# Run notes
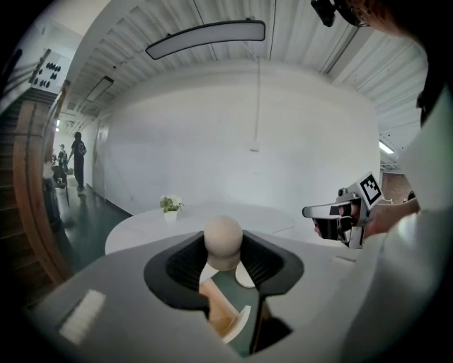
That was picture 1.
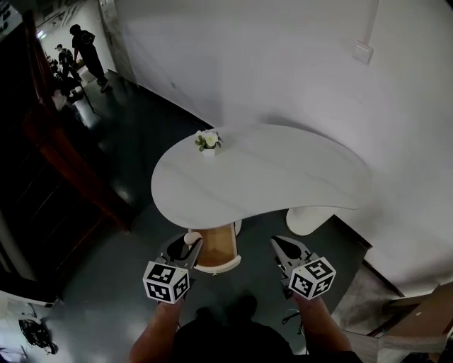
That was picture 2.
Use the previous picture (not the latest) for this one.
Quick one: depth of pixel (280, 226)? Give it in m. around 0.642 meters
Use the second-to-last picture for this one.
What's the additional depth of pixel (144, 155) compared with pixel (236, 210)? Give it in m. around 0.481 meters
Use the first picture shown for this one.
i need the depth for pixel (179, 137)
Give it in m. around 1.194 meters
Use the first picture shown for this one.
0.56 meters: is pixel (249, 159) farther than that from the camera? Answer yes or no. yes
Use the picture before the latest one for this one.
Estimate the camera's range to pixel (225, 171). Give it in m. around 1.105 meters
